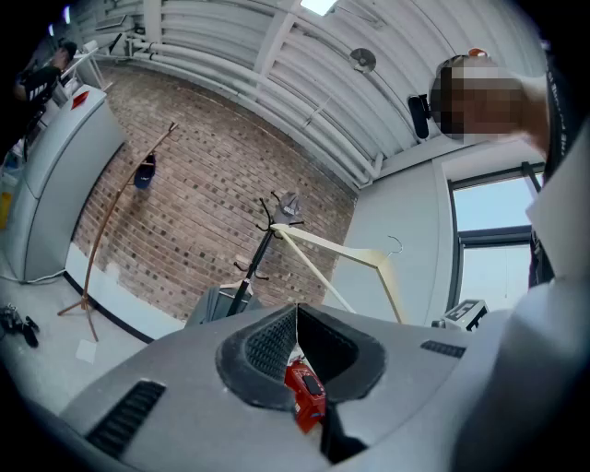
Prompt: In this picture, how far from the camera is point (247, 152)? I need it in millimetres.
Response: 1239

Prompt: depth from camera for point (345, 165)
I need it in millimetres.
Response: 1555

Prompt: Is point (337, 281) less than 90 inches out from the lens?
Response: Yes.

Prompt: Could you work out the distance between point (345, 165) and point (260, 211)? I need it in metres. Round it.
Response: 1.17

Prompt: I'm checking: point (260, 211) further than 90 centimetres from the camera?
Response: Yes.

